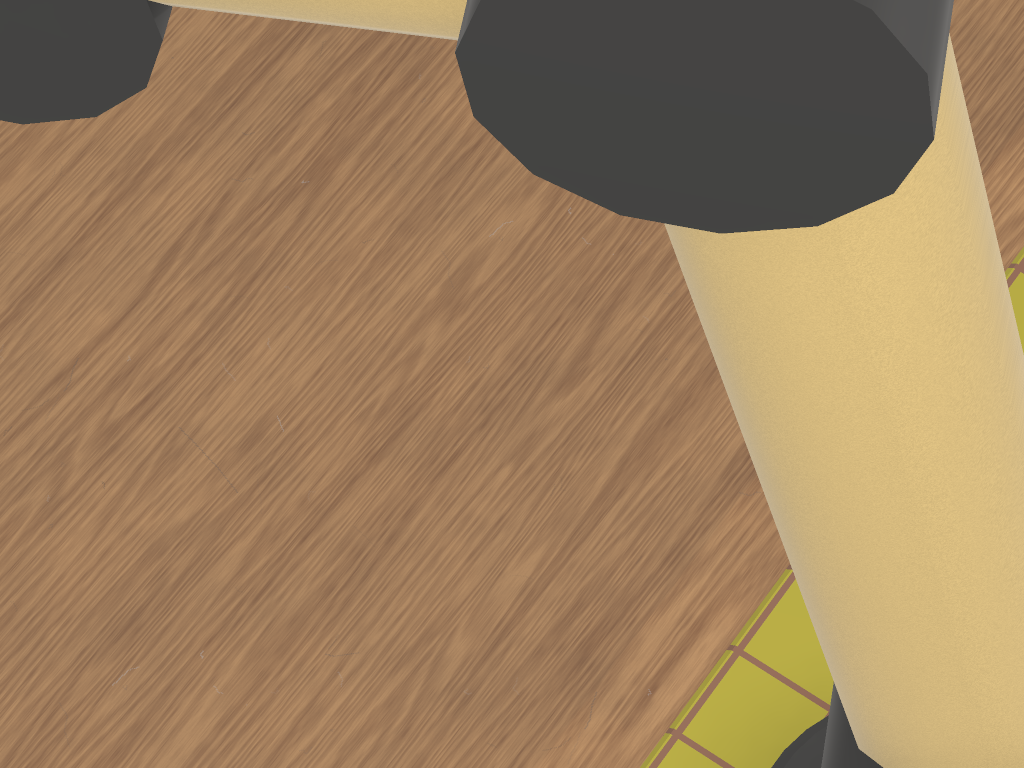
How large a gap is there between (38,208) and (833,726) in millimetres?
1158

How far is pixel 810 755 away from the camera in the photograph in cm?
112.3

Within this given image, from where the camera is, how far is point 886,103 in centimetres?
66.3

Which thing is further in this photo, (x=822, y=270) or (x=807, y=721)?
(x=807, y=721)

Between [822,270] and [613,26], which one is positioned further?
[822,270]

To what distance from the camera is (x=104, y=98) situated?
0.832m

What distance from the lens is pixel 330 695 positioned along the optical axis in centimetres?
192.7

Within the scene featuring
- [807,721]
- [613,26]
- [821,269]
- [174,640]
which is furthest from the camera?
[174,640]

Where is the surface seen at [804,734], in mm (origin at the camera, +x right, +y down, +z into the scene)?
(99, 118, 1130)

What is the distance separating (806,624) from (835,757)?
0.185 m

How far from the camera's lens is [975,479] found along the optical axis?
2.743ft

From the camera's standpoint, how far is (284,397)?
2024 millimetres

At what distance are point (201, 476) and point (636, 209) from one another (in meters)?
1.304

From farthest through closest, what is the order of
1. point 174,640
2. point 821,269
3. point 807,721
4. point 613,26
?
point 174,640, point 807,721, point 821,269, point 613,26

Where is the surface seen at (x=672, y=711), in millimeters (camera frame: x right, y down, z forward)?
(93, 189, 1932)

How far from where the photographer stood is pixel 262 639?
194.2cm

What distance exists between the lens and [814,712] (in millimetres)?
1169

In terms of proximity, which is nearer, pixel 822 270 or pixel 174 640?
pixel 822 270

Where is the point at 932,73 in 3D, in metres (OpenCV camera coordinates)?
(0.083, -0.061, 0.661)

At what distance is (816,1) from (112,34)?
0.229 meters

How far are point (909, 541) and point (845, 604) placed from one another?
0.146ft

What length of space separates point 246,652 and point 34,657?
0.122 m

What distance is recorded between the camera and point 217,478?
199.4cm
